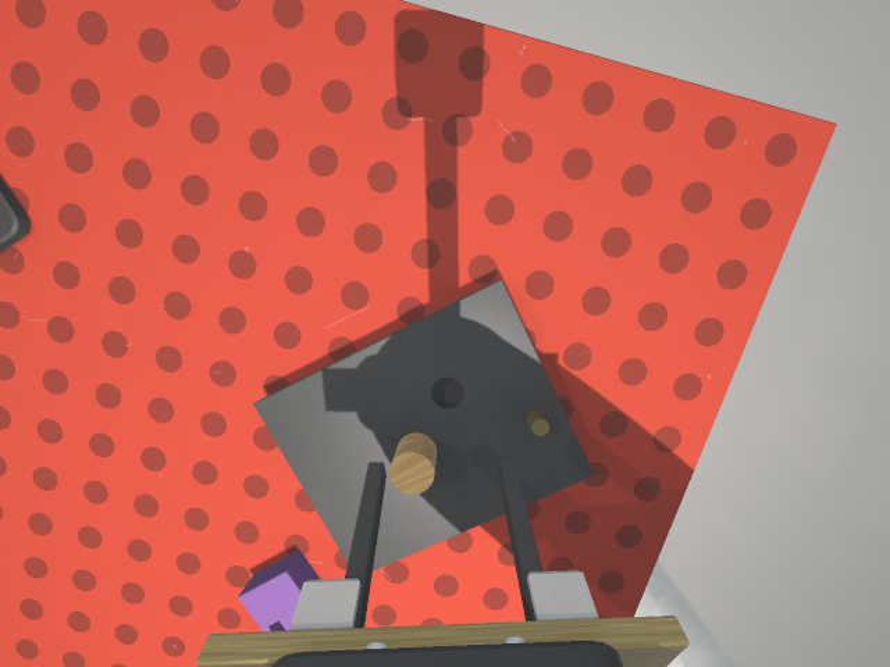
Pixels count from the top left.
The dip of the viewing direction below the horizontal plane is 82 degrees.
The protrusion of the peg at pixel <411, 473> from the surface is 0.9 inches.
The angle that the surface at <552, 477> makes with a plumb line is 90 degrees.
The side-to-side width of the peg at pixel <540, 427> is 0.4 inches.
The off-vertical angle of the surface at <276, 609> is 90 degrees.
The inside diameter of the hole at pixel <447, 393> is 0.8 inches.
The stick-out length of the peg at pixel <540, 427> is 0.5 inches.
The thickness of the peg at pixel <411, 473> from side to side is 1.0 inches.
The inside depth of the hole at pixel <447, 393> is 0.4 inches.
